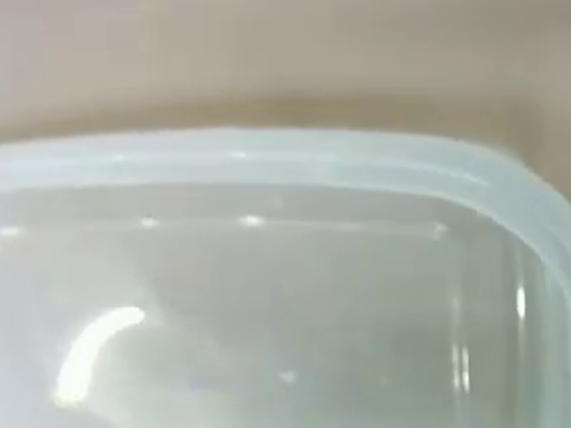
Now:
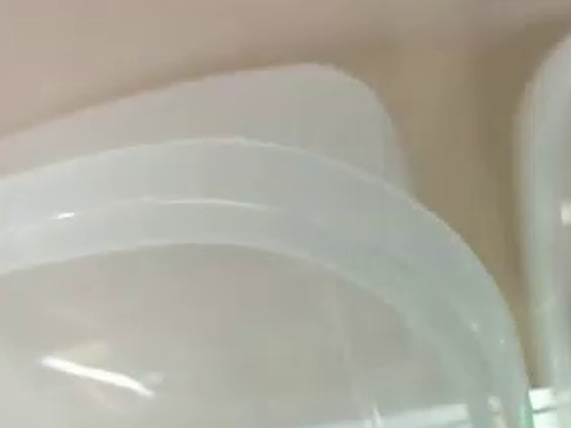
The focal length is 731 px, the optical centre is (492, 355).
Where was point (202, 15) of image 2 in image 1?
out of view
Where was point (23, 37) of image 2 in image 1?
out of view
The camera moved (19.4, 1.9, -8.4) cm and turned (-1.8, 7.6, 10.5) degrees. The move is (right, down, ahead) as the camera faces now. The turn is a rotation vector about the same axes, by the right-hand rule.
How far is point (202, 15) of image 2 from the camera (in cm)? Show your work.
Same point in image 1: out of view, so can't triangulate
Estimated depth: about 26.7 cm
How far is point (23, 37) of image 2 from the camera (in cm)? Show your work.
Same point in image 1: out of view, so can't triangulate
Estimated depth: about 25.8 cm
